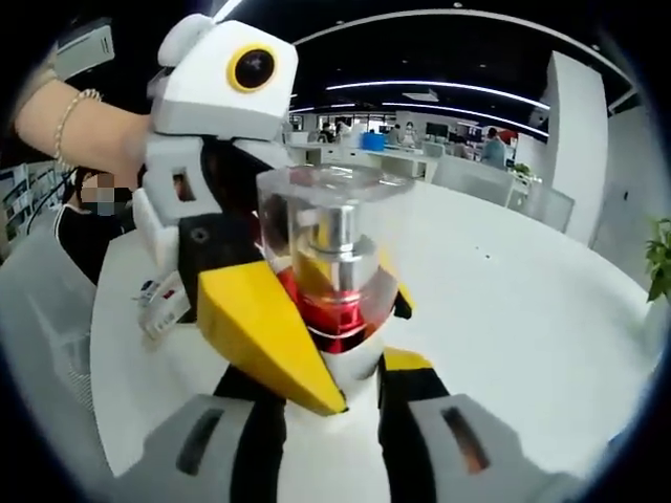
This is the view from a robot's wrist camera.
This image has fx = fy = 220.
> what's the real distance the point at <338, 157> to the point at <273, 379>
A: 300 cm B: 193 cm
A
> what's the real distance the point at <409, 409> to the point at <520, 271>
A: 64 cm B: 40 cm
B
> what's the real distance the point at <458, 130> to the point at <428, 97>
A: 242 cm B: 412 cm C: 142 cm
C
